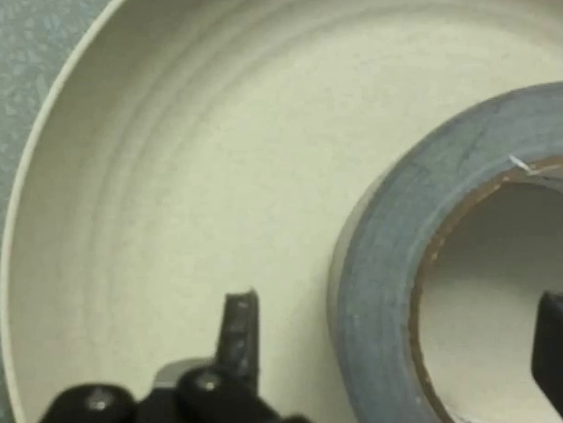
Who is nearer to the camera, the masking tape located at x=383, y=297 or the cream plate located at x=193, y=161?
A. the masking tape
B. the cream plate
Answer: A
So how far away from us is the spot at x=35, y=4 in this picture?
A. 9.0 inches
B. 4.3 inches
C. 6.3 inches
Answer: A
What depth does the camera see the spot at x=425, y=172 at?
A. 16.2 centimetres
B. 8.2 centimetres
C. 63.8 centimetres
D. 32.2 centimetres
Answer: A
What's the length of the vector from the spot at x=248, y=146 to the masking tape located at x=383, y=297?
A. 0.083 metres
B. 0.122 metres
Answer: A
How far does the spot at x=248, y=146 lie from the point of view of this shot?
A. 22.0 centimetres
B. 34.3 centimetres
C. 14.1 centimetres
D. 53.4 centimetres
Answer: A
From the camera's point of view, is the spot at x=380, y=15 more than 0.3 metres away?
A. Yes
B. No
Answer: B
